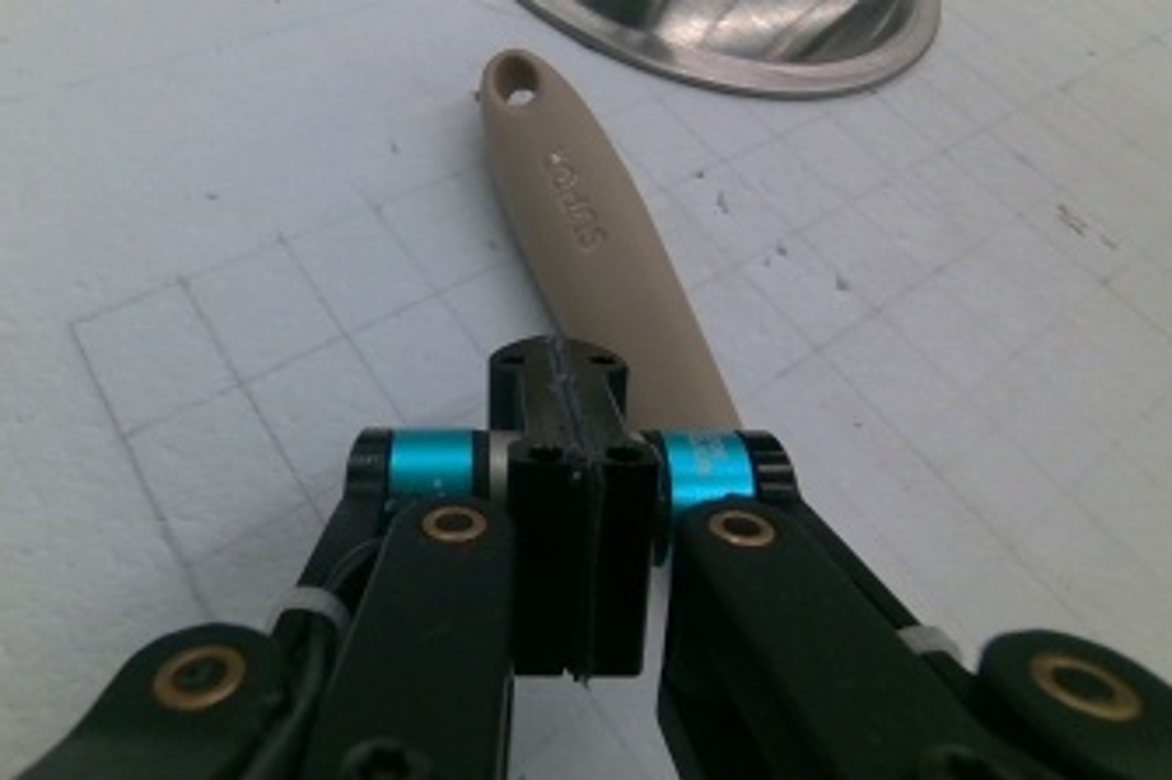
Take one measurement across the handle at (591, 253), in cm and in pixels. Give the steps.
Physical size ≈ 2.3 cm
Edge pixels: (535, 279), (652, 225)
Size in pixels = sqrt((652 - 535)^2 + (279 - 225)^2) = 129 px
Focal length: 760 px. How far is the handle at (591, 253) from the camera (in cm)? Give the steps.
Depth = focal length * physical size / size in pixels = 760 * 2.3 / 129 = 13.6 cm
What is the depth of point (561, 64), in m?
0.185
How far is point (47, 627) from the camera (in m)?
0.103
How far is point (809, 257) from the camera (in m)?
0.163
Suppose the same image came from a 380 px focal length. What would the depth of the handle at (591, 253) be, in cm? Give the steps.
Depth = focal length * physical size / size in pixels = 380 * 2.3 / 129 = 6.8 cm
